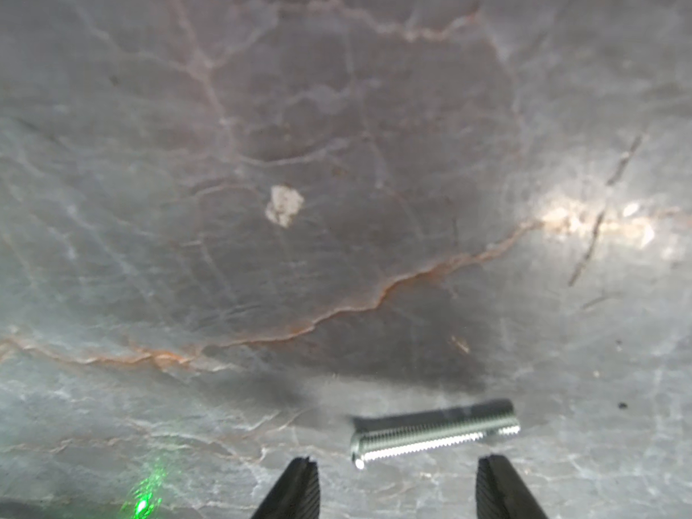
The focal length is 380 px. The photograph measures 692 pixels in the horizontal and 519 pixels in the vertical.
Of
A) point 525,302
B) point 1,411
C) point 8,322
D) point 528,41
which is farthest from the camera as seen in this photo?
point 1,411

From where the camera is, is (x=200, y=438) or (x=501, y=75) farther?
(x=200, y=438)

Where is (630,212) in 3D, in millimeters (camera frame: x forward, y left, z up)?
(57, -46, 7)

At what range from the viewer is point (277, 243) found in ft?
0.23

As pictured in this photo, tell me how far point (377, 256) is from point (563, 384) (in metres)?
0.05

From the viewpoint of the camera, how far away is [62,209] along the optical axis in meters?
0.07

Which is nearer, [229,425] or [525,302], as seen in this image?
[525,302]

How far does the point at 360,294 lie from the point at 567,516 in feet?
0.33

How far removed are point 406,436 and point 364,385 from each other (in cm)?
2.0

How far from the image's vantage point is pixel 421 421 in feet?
0.31

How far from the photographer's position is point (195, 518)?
14.5 centimetres

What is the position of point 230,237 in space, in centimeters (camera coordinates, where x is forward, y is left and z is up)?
(7.2, 2.0, 0.4)

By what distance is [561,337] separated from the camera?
73 millimetres

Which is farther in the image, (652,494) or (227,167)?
(652,494)

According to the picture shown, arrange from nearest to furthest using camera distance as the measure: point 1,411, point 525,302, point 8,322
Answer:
point 525,302, point 8,322, point 1,411

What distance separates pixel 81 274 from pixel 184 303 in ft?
0.07

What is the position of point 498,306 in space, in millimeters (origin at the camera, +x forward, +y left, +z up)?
(71, -30, -9)

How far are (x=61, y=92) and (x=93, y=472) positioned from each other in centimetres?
12.1

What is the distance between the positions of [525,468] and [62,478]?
0.15 meters

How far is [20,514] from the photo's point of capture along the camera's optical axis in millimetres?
165

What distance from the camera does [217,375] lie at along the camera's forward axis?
9.6cm

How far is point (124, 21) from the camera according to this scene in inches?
2.18

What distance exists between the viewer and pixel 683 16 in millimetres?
43
